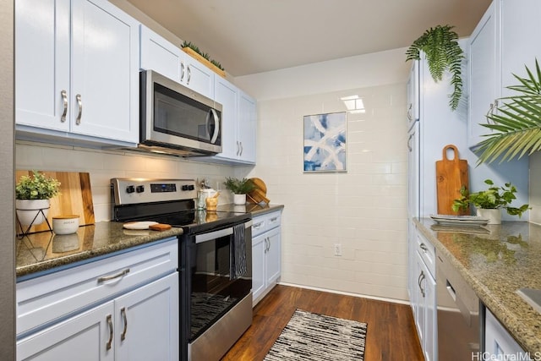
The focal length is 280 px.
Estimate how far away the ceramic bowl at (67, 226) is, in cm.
134.4
